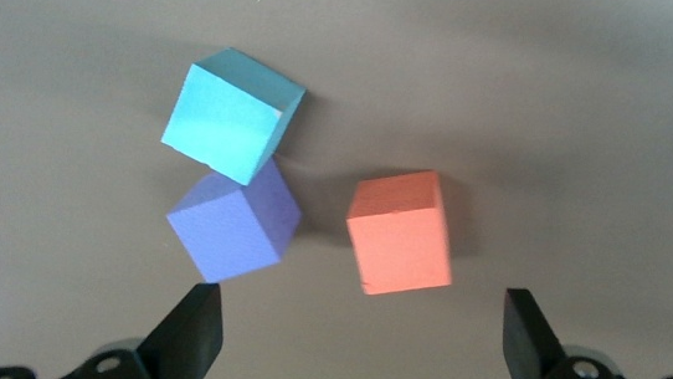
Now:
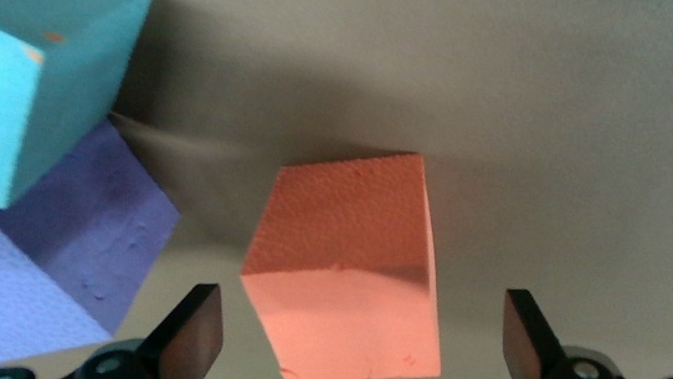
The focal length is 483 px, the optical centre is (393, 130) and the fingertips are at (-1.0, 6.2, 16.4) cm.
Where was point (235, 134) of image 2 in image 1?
[336, 164]
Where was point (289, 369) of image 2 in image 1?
[368, 282]
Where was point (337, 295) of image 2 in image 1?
[394, 228]
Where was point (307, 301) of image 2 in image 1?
[379, 233]
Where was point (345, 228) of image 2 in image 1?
[397, 199]
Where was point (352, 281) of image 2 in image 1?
[402, 219]
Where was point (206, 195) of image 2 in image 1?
[316, 201]
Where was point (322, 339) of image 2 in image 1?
[385, 259]
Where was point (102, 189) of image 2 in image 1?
[272, 190]
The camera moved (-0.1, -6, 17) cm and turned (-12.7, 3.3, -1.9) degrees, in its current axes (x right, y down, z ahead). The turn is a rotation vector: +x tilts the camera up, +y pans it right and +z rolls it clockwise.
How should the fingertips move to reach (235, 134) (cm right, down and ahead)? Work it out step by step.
In image 1: (336, 164)
Lens distortion: small
Corrected for the turn = (336, 164) rotated by (12.7, -3.3, 1.9) degrees = (307, 54)
Shift in y = 54 - 134 = -80 px
Pixels from centre = 54 - 130 = -76 px
Depth = (focal length × move down - pixels from centre × move ahead) / shift = (483 × (-6) - (-76) × 17) / (-80) = (-2898 - (-1292)) / (-80) = -1606 / (-80) = 20.1 cm
Right of the camera = (x - centre x) × depth / focal length = (235 - 393) × 20.1 / 483 = -6.6 cm
Down from the camera = (y - centre y) × depth / focal length = (134 - 130) × 20.1 / 483 = 0.2 cm
From the fingertips = (right, down, depth) - fingertips = (-6.6, 0.2, 20.1) - (-1.0, 6.2, 16.4) = (-5.6, -6.0, 3.7) cm
Between the fingers? no
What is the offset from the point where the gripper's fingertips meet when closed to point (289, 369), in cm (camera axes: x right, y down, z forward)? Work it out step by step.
In image 1: (368, 282)
Lens distortion: small
Corrected for the turn = (368, 282) rotated by (12.7, -3.3, 1.9) degrees = (338, 169)
Shift in y = 169 - 369 = -200 px
Pixels from centre = 169 - 130 = 39 px
Depth = (focal length × move down - pixels from centre × move ahead) / shift = (483 × (-6) - 39 × 17) / (-200) = (-2898 - 663) / (-200) = -3561 / (-200) = 17.8 cm
Right of the camera = (x - centre x) × depth / focal length = (289 - 393) × 17.8 / 483 = -3.8 cm
Down from the camera = (y - centre y) × depth / focal length = (369 - 130) × 17.8 / 483 = 8.8 cm
From the fingertips = (right, down, depth) - fingertips = (-3.8, 8.8, 17.8) - (-1.0, 6.2, 16.4) = (-2.8, 2.6, 1.4) cm
Between the fingers? no
